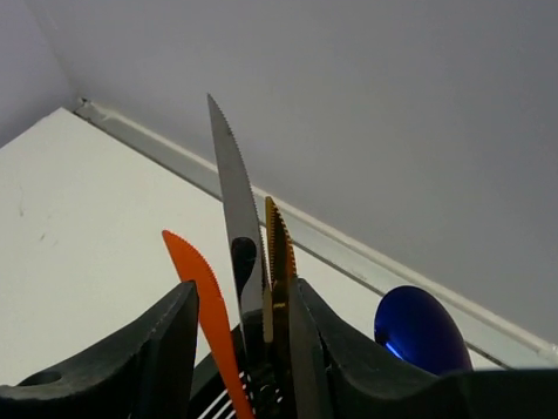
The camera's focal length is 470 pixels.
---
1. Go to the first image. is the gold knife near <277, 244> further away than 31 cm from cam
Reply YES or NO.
NO
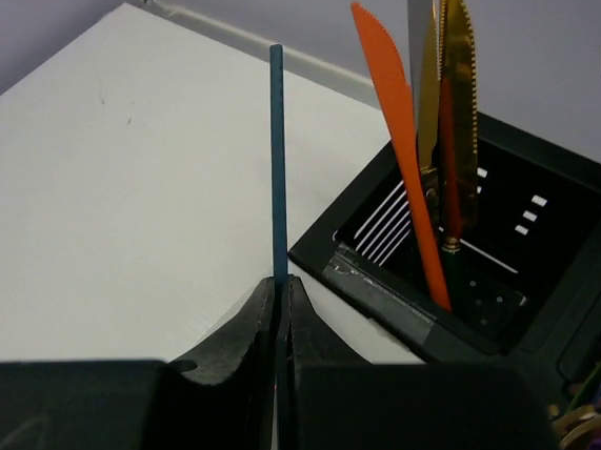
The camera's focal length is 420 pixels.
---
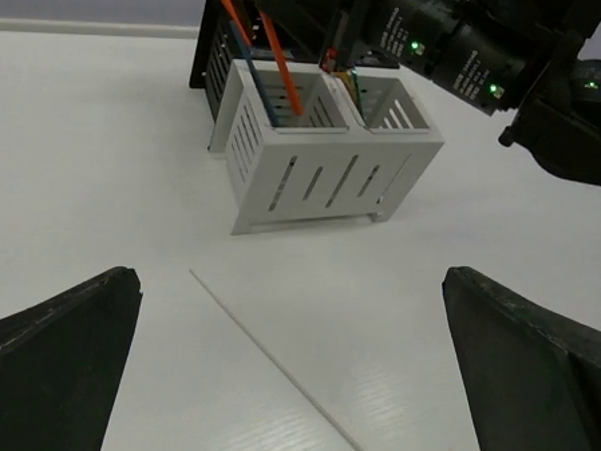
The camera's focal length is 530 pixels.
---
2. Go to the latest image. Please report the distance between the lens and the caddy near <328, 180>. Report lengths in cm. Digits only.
49.3
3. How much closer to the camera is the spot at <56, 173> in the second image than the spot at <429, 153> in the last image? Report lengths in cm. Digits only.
12.0
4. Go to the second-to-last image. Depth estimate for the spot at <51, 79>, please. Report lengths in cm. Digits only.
46.9
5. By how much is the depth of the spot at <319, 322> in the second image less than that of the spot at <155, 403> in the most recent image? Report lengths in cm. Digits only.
30.4
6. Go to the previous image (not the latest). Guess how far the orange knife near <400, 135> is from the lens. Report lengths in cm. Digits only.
17.0
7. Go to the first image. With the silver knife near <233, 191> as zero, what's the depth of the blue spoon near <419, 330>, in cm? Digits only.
-3.0
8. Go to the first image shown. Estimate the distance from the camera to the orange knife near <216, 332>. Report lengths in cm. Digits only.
18.9
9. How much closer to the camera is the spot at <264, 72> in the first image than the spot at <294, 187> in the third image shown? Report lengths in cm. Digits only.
15.2
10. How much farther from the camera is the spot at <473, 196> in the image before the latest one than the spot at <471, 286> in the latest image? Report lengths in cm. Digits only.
5.9
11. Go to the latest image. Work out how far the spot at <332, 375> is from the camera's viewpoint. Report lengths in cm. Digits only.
46.6
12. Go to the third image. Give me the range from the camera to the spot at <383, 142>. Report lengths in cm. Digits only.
47.1
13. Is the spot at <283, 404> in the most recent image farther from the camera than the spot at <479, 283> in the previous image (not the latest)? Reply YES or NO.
YES
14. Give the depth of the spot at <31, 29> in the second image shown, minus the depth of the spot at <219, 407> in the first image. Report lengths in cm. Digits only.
28.2
